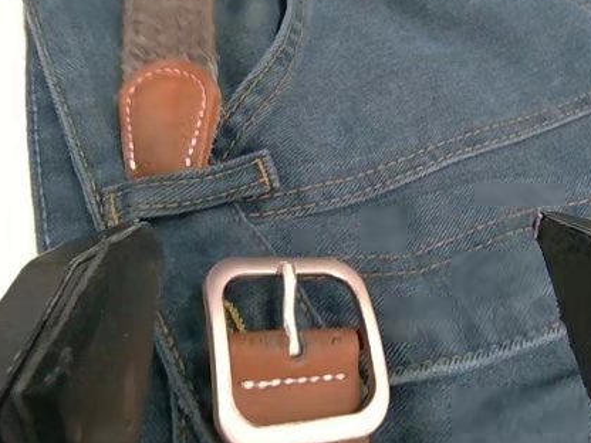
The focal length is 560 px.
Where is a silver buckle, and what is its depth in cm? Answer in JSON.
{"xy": [253, 439], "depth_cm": 10.9}
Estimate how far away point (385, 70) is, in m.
0.23
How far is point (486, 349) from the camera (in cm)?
15.4
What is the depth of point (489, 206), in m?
0.19
